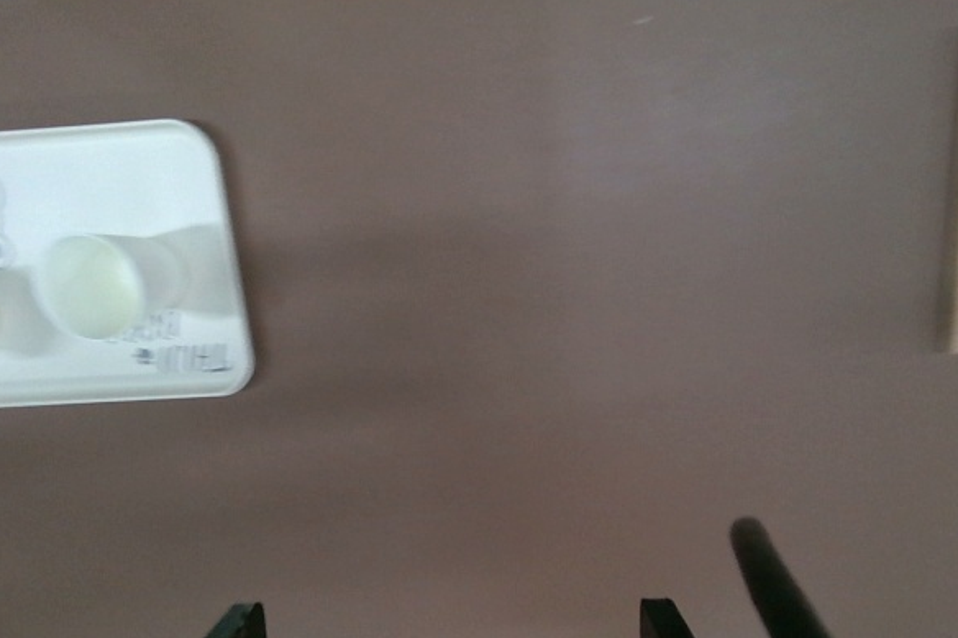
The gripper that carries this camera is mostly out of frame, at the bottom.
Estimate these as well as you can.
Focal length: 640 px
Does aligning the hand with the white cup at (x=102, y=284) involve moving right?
no
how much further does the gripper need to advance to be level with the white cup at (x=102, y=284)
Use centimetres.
about 30.6 centimetres
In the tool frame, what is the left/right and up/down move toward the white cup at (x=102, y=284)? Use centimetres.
26.9 centimetres to the left, then 9.3 centimetres up
